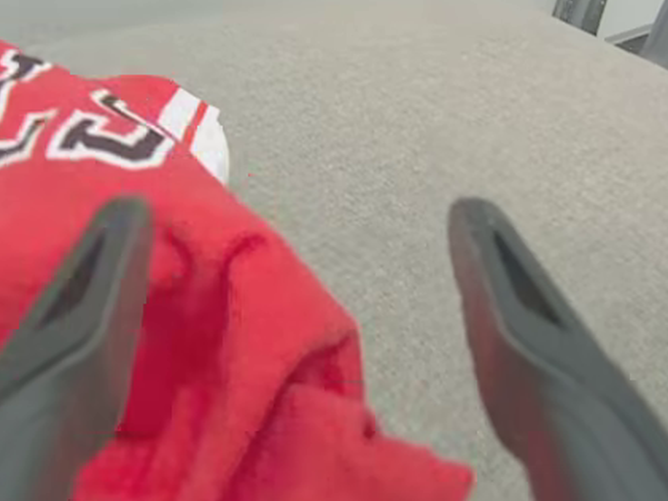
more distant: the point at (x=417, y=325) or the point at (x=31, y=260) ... point at (x=417, y=325)
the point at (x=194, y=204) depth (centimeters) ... 14.3
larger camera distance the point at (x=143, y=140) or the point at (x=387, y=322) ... point at (x=387, y=322)
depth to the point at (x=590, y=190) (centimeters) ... 36.1
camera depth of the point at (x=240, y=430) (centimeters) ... 12.6
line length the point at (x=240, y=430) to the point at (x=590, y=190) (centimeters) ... 27.6
